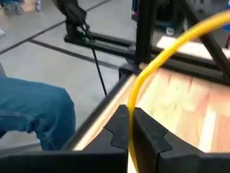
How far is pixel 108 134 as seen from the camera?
7.0 cm

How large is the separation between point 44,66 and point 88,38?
4.646 feet

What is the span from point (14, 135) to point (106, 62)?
107.3 cm

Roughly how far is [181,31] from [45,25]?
78.17 inches

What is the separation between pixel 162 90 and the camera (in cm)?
41.0

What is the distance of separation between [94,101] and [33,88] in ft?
2.920

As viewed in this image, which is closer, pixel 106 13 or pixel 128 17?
pixel 128 17

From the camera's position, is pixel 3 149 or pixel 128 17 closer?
pixel 3 149

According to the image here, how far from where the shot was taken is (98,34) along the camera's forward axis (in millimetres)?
593

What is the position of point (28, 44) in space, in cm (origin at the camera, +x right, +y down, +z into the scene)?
(-110.9, -54.1, 223.2)

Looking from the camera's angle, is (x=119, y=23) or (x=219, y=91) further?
(x=119, y=23)

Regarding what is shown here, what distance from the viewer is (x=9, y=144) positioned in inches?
40.29

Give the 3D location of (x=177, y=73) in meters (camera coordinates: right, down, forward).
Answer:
(0.162, -0.035, 0.457)

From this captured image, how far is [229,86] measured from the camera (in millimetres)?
411

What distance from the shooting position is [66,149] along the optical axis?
0.998 feet

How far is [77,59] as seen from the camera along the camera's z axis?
1911mm

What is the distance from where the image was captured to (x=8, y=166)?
35 mm

